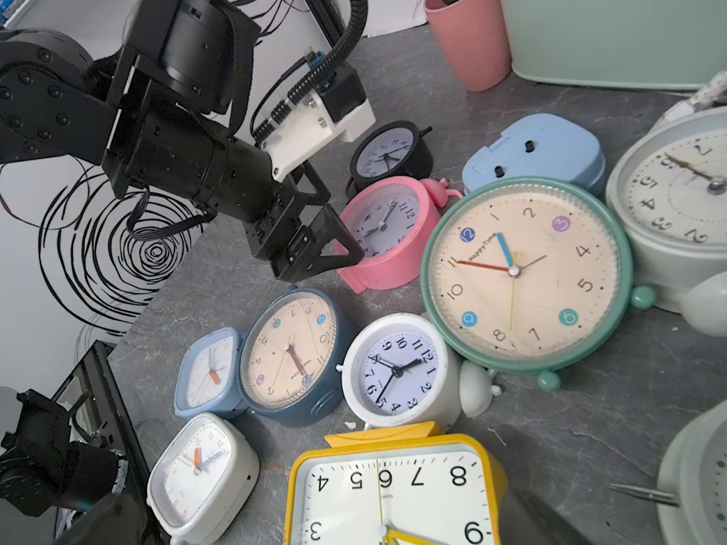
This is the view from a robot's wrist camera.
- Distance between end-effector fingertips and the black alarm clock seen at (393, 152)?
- 401 mm
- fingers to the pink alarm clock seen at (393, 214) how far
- 325 mm
